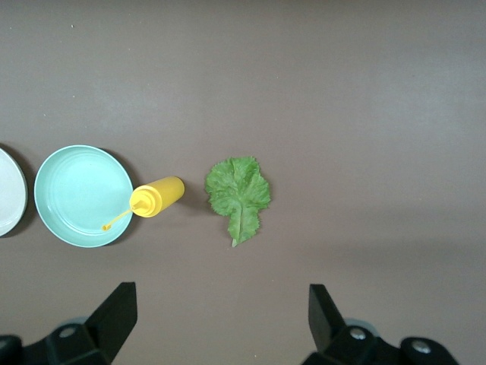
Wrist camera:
<question>Moving forward 30 cm along where it's aimed, does the hand stay short of the crinkled green lettuce leaf located at (239,195)?</question>
<answer>Yes</answer>
